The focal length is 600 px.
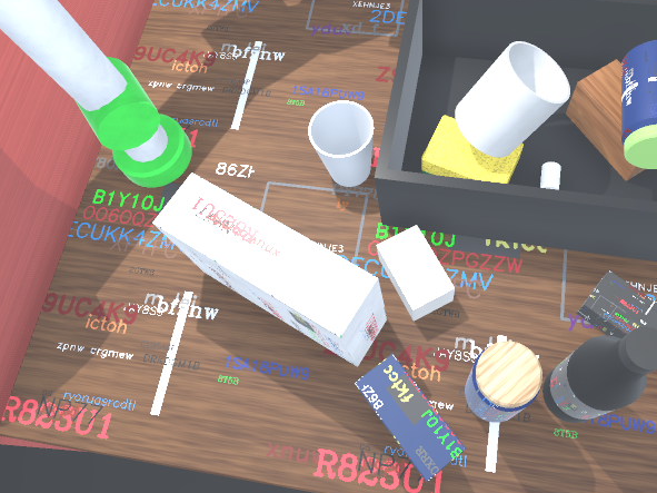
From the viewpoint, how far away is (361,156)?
26.24 inches

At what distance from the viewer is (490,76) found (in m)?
0.610

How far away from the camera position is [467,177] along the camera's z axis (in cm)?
68.2

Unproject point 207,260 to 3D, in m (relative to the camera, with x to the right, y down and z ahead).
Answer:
(-0.118, 0.014, 0.602)

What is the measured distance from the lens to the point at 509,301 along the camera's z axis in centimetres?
65.9

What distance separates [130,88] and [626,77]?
526mm

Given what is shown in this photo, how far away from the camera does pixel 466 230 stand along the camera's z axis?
2.229ft

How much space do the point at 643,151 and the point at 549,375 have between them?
0.244 m

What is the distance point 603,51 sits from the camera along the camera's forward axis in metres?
0.712

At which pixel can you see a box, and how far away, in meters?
(410, 417), 0.460 meters

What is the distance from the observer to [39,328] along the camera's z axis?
28.79 inches

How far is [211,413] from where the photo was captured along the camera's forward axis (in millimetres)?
664

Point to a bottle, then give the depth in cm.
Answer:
[604,374], 45.4 cm

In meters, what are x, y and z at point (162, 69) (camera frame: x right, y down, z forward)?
(-0.225, -0.242, 0.846)
